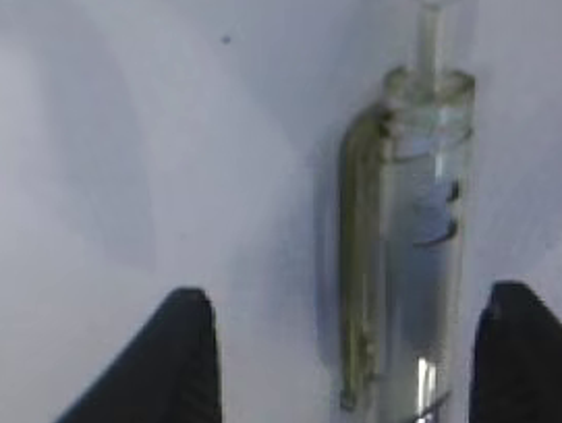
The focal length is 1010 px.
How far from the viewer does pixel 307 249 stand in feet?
0.43

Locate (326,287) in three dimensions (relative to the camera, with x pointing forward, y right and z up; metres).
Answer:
(0.135, 0.006, -0.010)

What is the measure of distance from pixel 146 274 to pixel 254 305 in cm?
1.5

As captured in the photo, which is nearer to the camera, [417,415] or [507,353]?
[507,353]

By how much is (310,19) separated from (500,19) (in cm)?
2.2

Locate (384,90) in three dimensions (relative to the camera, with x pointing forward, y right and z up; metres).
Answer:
(0.119, 0.012, 0.014)

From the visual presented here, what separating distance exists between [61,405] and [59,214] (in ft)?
0.10

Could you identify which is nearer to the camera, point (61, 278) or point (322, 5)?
point (322, 5)

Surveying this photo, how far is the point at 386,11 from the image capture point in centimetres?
11.6

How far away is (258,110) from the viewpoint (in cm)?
12.3

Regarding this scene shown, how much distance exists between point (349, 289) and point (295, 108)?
0.02 meters

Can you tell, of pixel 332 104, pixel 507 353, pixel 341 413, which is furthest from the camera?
pixel 341 413

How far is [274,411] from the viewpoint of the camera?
145mm

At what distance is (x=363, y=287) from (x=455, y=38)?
3.3 cm

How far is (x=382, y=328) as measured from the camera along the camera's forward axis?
12.8cm

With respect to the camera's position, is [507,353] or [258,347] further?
[258,347]

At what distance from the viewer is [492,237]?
13.0 centimetres

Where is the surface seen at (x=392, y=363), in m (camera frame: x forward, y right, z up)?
(0.131, 0.014, -0.019)

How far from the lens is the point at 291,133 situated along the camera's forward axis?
12.5 centimetres

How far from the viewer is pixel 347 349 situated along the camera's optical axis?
0.442 feet

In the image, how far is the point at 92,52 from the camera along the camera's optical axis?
12.1 centimetres

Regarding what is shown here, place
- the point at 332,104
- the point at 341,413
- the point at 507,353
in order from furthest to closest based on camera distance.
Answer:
the point at 341,413, the point at 332,104, the point at 507,353

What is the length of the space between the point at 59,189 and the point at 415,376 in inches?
2.00
